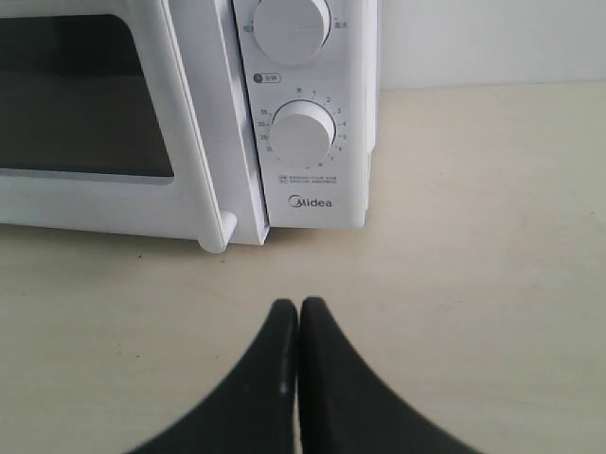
Measured from the camera, the spot at pixel (244, 82) is thirty-three centimetres away.
Comparing how far the spot at pixel (439, 117) and the spot at pixel (53, 435) are from the camera, the nearer is the spot at pixel (53, 435).
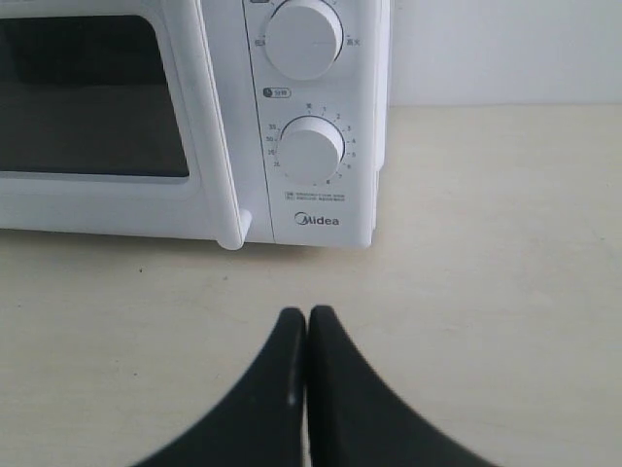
Measured from the camera, the spot at pixel (566, 352) is thirty-two centimetres away.
Comparing how far the spot at pixel (374, 303) and the spot at pixel (320, 342) are from the camera, the nearer is the spot at pixel (320, 342).
